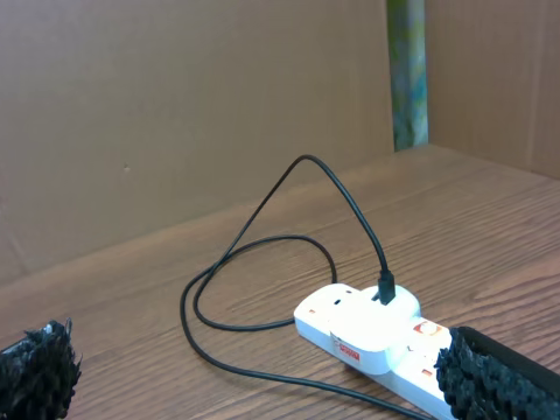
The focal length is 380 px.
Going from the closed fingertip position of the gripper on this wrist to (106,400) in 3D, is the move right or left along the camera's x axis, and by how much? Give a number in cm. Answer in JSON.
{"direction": "left", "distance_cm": 14.8}

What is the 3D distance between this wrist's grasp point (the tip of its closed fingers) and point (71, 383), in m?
0.05

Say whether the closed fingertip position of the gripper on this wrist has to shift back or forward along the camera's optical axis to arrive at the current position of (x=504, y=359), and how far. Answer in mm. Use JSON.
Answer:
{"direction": "back", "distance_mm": 18}

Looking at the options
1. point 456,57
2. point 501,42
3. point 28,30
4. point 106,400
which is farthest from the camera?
point 456,57

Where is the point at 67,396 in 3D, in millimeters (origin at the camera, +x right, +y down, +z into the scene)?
(-52, 45, 89)

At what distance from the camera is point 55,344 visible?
0.08m

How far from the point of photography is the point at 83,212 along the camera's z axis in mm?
569

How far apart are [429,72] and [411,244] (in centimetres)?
38.5

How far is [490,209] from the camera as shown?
1.595 feet

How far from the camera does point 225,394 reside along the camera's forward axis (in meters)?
0.31

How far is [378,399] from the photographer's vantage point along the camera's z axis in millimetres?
270

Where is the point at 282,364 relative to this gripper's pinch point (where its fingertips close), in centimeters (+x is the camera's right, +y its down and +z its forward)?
(0.6, 9.9, 23.2)

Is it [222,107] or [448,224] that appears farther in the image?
[222,107]

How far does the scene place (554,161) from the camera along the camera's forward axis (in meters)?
0.52

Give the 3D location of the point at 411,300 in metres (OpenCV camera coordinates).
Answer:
(0.098, 0.068, 0.287)

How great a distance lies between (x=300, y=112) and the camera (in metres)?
0.64

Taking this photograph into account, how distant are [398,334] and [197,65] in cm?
46.6

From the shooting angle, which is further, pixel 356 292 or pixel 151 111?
pixel 151 111

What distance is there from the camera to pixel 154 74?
54.0 cm

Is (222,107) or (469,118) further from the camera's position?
(469,118)

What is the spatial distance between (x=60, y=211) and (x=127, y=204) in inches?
3.85

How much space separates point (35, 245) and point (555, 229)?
0.69 m

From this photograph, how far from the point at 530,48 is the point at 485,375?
1.842ft

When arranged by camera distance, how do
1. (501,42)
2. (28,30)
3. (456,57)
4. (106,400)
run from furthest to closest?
1. (456,57)
2. (501,42)
3. (28,30)
4. (106,400)

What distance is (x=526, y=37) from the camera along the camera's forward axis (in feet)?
1.64

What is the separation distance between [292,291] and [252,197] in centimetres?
27.6

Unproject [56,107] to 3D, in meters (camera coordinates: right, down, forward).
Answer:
(-0.311, -0.142, 0.511)
